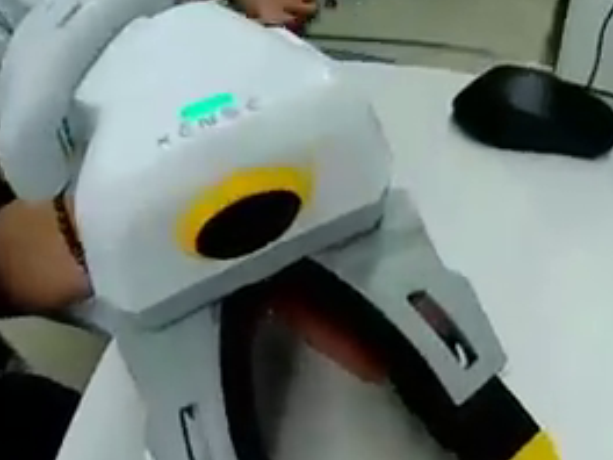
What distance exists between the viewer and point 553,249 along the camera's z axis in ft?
0.676

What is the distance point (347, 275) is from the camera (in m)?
0.140

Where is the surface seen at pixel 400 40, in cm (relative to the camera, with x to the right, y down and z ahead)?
(37.9, -90.5, 216.8)

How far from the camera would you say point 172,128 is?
3.27 inches

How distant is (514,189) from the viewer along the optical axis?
23.8cm

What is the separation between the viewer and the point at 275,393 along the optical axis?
0.604 feet

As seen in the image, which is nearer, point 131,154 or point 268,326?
point 131,154

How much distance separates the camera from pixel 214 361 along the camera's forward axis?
13.3cm

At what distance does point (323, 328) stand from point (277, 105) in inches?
3.94

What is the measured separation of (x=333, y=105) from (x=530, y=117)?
0.667ft

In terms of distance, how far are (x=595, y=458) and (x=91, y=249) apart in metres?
0.170

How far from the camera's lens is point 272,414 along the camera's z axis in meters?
0.178

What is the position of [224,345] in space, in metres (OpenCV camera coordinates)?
(-0.024, 0.032, 0.138)

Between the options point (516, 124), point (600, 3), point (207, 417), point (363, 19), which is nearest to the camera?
point (207, 417)

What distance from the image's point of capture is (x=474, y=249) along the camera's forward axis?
0.213 metres

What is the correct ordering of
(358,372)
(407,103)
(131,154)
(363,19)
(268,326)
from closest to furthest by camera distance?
(131,154), (358,372), (268,326), (407,103), (363,19)

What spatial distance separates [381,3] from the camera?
254.5cm

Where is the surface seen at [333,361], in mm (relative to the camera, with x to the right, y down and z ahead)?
(10, 51, 186)

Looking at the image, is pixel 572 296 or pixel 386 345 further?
pixel 572 296

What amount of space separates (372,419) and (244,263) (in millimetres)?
87

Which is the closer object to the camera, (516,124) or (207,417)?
(207,417)

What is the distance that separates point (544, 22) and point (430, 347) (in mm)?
2675
